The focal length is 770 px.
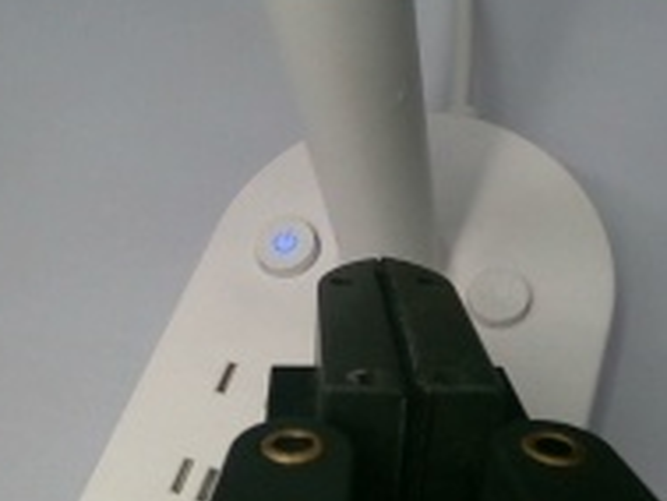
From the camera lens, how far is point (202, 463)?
0.543 ft

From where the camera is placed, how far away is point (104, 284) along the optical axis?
23.0 cm

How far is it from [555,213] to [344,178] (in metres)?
0.07

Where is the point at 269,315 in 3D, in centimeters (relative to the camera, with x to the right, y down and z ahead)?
(-1.5, 1.6, 18.2)

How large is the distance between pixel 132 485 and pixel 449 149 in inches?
4.37

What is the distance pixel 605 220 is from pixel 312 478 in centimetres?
16.5

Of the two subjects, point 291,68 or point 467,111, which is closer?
point 291,68

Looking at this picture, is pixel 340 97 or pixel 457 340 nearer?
pixel 457 340

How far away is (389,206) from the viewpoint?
142 mm

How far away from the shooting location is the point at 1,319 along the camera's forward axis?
0.757ft

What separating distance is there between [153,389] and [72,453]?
0.04 m

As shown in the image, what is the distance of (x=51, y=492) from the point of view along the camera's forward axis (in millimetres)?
199

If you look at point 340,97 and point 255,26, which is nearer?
point 340,97

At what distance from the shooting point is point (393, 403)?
77mm

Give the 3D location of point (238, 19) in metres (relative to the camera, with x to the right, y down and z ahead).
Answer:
(-0.035, -0.084, 0.278)

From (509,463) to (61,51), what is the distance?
266 mm

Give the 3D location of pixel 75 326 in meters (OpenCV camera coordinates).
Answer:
(-0.077, 0.023, 0.224)

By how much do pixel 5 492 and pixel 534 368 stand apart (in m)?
0.14

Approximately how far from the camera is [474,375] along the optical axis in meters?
0.08

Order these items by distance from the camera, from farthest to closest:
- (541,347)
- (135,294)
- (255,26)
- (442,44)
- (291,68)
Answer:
(255,26)
(442,44)
(135,294)
(541,347)
(291,68)

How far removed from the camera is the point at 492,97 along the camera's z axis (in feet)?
0.78

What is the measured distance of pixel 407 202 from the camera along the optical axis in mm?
144

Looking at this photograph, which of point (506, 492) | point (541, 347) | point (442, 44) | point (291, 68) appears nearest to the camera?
point (506, 492)
